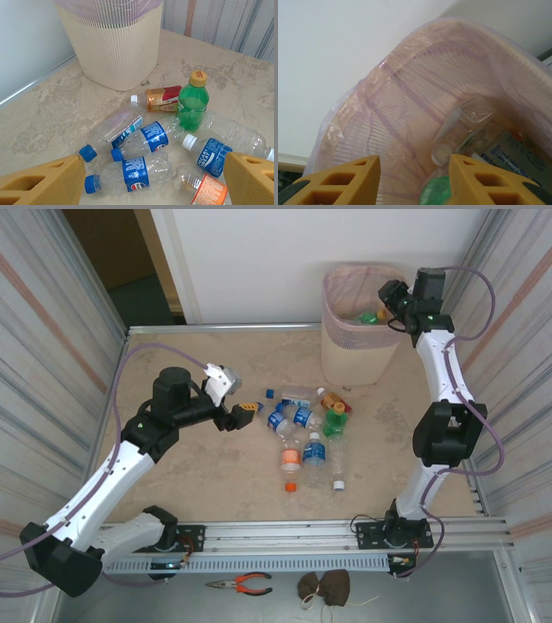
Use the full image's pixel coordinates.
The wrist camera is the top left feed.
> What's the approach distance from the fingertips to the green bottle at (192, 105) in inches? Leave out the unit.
9.9
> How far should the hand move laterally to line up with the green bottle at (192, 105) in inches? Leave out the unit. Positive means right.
3.1
